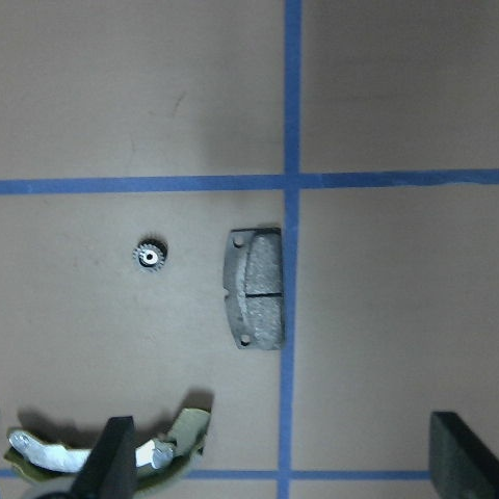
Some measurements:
**By how much should the gripper move forward to bring its tips level with the small dark toothed bearing gear at pixel (150,255)?
A) 23.3 in B) 43.4 in C) 6.7 in D) 12.5 in**
C) 6.7 in

**To grab the small dark toothed bearing gear at pixel (150,255), do I steer left or right?
A) left B) right**
A) left

